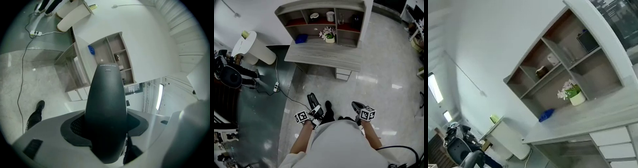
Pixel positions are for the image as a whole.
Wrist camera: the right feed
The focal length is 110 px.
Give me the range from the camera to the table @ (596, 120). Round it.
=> roughly 48 cm
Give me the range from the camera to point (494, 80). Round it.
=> roughly 162 cm
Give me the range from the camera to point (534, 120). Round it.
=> roughly 156 cm
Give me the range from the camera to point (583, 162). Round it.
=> roughly 93 cm
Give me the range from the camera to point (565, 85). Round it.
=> roughly 89 cm
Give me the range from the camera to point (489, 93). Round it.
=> roughly 191 cm
